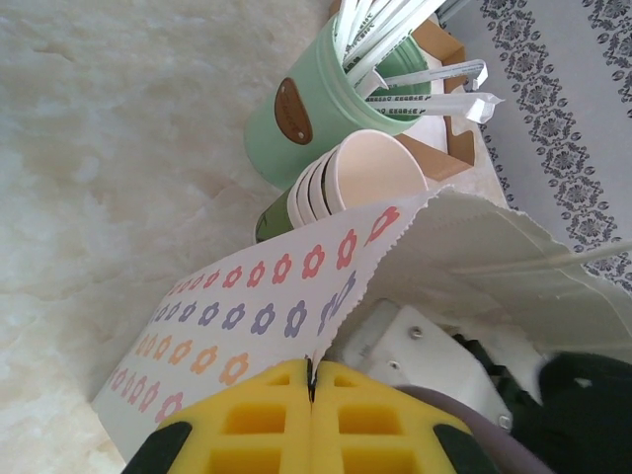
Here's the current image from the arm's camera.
Please give distance of the point at [41, 205] from the mint-green cylindrical holder at [296, 110]. Roughly is fine.
My estimate is 21cm.
From the camera, how far is the brown cardboard box at [443, 159]? Roughly is fine.
50cm, roughly.
How far does the camera sit from the mint-green cylindrical holder at [296, 110]? Roughly is fine.
The camera is 32cm from the mint-green cylindrical holder at [296, 110].
Tell me: the point at [41, 205] or the point at [312, 406], which is nearer the camera?
The point at [312, 406], I think.
How far does the point at [37, 227] lie from the point of view of this shot? Roughly is fine.
Maybe 29cm.
